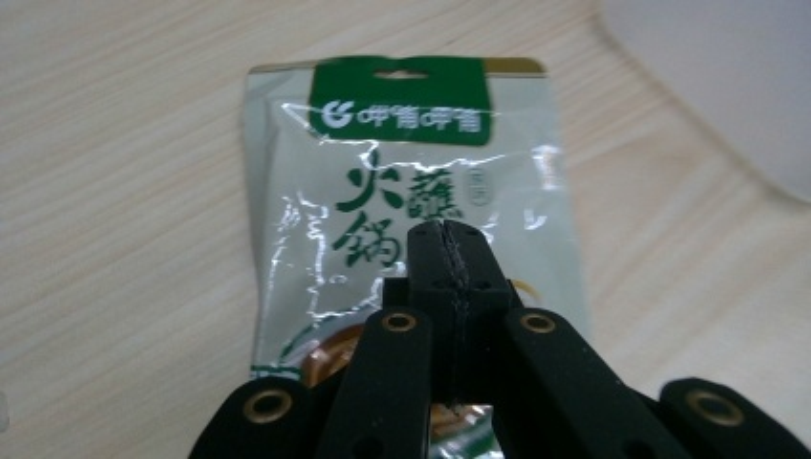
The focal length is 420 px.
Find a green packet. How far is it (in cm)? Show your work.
Pixel: (394, 142)
Endpoints: (251, 229), (566, 195)
Apparent size = sqrt((566 - 251)^2 + (229 - 195)^2) = 317 px
Actual size ≈ 12.1 cm
Distance = focal length * actual size / apparent size = 420 * 12.1 / 317 = 16.0 cm
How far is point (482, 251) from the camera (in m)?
0.095
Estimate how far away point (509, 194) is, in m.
0.157
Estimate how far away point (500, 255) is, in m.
0.147
